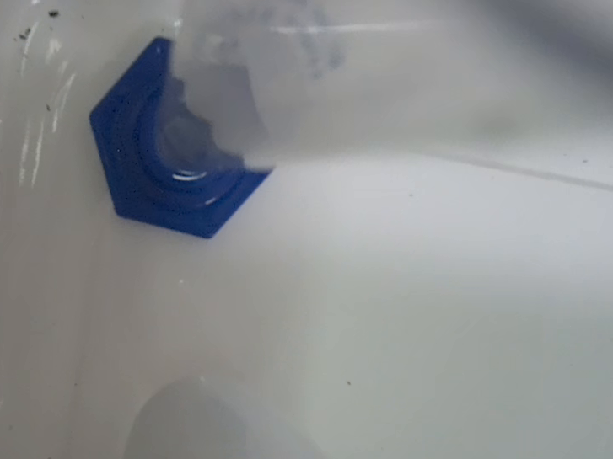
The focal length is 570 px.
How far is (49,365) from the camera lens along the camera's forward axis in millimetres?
131

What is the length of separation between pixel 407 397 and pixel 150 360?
0.067 m

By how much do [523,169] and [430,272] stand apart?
0.030m

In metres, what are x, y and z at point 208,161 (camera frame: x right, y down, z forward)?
(-0.023, -0.015, 0.132)

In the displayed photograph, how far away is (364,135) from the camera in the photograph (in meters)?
0.143

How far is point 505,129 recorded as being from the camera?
15.2cm

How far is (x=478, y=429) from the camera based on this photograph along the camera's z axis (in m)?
0.167

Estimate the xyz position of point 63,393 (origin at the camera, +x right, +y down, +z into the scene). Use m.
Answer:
(-0.061, 0.039, 0.133)

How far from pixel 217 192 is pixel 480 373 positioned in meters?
0.082

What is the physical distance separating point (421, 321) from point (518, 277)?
1.00 inches

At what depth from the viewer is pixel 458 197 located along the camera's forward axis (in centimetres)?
15.3

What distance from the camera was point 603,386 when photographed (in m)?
0.174

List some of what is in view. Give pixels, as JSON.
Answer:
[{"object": "blue-based clear vessel", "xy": [170, 143]}]

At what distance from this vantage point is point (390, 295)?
15.3 centimetres

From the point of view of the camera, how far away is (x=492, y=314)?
0.162 metres
